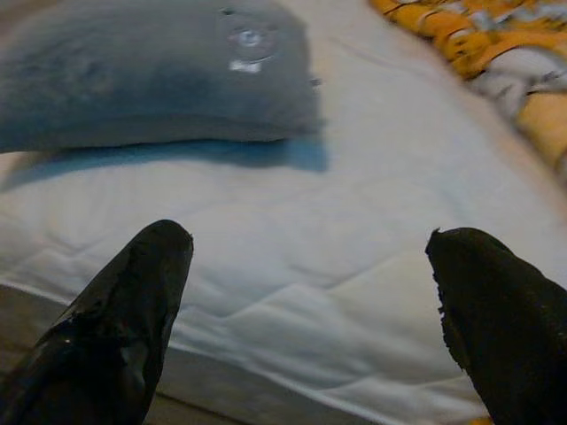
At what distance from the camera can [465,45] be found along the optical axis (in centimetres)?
55.7

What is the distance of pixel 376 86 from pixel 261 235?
34.3 centimetres

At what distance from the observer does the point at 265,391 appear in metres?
0.393

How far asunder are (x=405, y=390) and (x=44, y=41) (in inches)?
18.99

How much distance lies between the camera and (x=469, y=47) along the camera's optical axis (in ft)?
1.806

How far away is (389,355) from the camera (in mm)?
311

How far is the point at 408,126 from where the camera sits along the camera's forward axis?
1.554 ft

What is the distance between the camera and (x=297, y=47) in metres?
0.419

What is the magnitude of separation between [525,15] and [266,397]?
0.892 metres

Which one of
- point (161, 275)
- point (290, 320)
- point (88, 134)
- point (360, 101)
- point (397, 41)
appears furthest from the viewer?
point (397, 41)

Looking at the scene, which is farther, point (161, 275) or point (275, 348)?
point (275, 348)

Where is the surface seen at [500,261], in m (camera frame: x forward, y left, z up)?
(0.077, -0.047, -0.011)

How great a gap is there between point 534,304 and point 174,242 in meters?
0.080

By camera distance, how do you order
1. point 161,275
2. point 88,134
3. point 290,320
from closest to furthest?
point 161,275 → point 290,320 → point 88,134

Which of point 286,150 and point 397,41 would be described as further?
point 397,41

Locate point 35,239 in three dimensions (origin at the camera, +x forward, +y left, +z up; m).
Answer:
(0.394, 0.272, -0.033)

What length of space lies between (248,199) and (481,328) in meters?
0.327

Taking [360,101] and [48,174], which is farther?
[360,101]

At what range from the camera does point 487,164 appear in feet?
1.340

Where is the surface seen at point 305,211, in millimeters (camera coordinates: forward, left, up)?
(375, -22, -2)

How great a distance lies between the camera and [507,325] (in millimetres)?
70

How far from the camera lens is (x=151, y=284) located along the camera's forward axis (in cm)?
7.6

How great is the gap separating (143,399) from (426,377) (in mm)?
306
